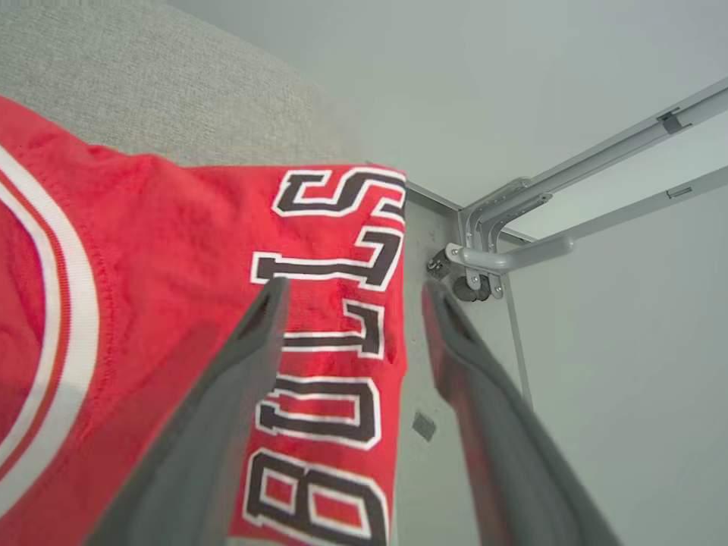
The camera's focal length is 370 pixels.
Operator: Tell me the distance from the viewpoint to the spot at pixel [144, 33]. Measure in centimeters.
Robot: About 21.1 cm from the camera.
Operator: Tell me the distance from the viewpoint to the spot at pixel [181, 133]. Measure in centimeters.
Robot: About 20.3 cm from the camera.
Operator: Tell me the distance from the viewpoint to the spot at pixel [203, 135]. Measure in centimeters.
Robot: About 21.1 cm from the camera.
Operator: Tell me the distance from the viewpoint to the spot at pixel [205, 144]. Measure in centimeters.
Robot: About 20.9 cm from the camera.
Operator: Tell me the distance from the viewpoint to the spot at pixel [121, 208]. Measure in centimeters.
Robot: About 16.1 cm from the camera.
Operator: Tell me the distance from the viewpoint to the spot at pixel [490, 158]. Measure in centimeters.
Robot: About 76.1 cm from the camera.
